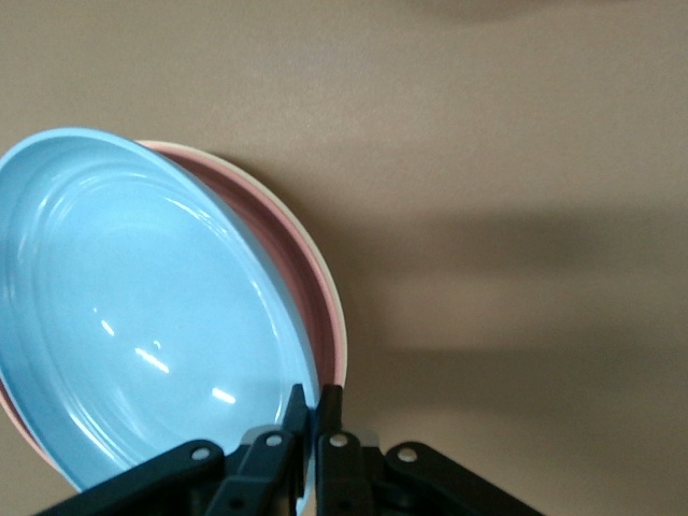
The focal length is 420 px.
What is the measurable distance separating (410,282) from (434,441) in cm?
9.0

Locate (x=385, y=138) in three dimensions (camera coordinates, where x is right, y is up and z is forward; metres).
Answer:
(0.018, 0.058, 0.198)

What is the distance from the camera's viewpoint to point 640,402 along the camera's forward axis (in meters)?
0.200

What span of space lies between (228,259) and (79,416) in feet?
0.444

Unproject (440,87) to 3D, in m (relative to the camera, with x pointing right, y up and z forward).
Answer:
(0.043, 0.079, 0.189)

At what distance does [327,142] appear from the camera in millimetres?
203

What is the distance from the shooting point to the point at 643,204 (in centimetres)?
18.3

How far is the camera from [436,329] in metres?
0.212

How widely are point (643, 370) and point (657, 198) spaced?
82mm

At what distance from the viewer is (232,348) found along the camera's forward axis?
0.578ft

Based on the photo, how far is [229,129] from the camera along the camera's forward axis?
211 mm

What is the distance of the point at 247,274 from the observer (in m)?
0.158

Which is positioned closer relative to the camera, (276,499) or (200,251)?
(276,499)

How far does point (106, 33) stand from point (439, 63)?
170 millimetres

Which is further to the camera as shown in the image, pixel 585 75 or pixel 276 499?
pixel 585 75

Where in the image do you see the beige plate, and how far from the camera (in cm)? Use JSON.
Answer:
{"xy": [328, 283], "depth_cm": 19.9}

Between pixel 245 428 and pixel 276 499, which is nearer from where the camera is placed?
pixel 276 499

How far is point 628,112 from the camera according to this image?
177mm
